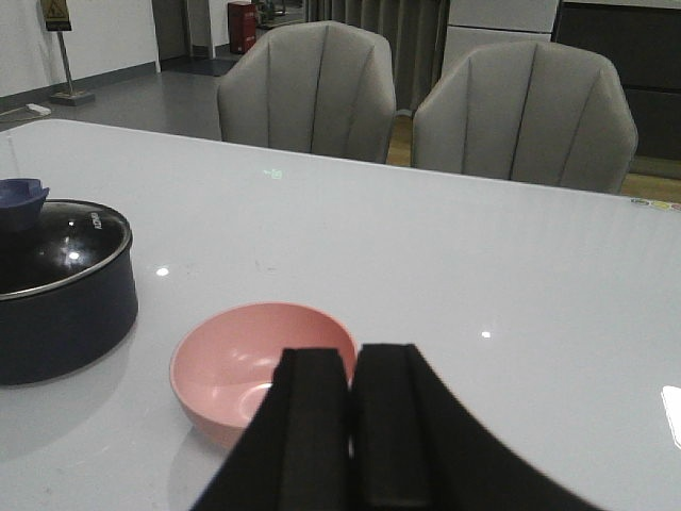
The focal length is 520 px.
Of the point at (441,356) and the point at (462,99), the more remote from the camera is the point at (462,99).
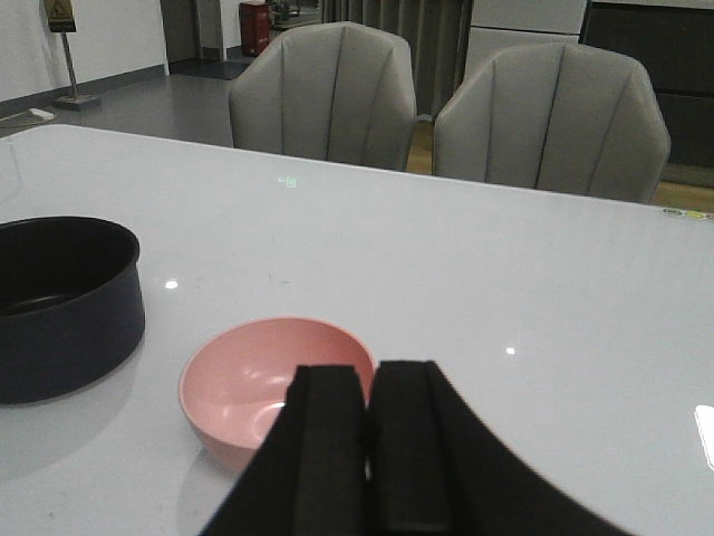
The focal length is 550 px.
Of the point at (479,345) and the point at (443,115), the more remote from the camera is the point at (443,115).
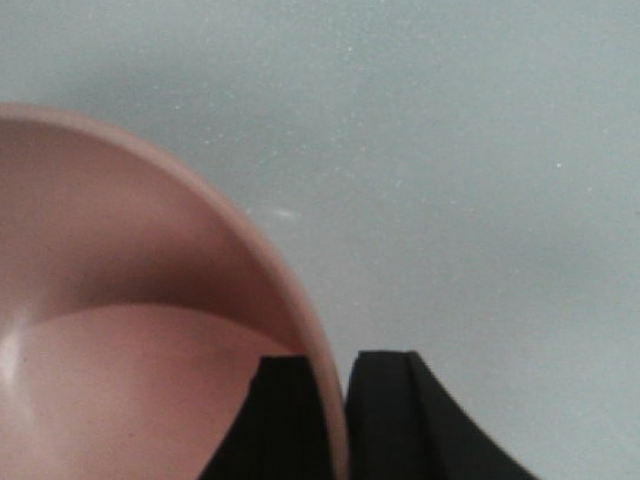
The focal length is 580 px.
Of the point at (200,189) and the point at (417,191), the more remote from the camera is the point at (417,191).
